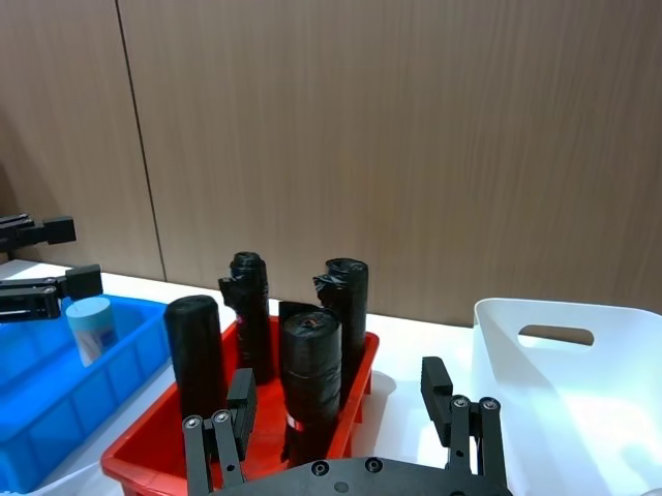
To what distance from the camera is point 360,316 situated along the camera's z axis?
422 mm

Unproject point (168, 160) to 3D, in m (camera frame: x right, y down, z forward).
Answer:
(-0.268, -0.147, 0.675)

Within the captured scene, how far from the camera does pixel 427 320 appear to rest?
2.080 ft

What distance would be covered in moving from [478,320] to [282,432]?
23.1 centimetres

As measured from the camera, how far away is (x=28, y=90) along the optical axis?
2.321 ft

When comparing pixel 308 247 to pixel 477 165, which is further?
pixel 308 247

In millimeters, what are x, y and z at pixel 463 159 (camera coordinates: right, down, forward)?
(176, -117, 533)

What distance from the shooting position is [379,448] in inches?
16.10

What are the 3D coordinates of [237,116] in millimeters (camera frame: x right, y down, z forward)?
(-138, -199, 610)

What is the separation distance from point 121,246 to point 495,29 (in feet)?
2.331

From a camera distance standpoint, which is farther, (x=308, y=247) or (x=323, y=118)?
(x=308, y=247)

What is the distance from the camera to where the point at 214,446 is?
0.135 metres

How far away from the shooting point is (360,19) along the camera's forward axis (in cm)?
51.1

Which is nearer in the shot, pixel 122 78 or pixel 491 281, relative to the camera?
pixel 491 281

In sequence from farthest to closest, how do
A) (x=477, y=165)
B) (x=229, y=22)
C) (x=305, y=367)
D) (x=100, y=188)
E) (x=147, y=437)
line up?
(x=100, y=188) > (x=229, y=22) > (x=477, y=165) > (x=147, y=437) > (x=305, y=367)

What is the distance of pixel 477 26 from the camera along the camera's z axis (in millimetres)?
475

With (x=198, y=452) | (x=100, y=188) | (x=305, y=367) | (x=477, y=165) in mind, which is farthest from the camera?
(x=100, y=188)

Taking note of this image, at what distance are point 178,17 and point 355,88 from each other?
11.13 inches

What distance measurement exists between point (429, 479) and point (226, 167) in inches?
23.84

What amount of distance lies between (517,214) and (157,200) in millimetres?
578

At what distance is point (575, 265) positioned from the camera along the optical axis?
53.6 cm

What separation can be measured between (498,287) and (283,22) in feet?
1.546

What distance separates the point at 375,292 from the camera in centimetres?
64.4
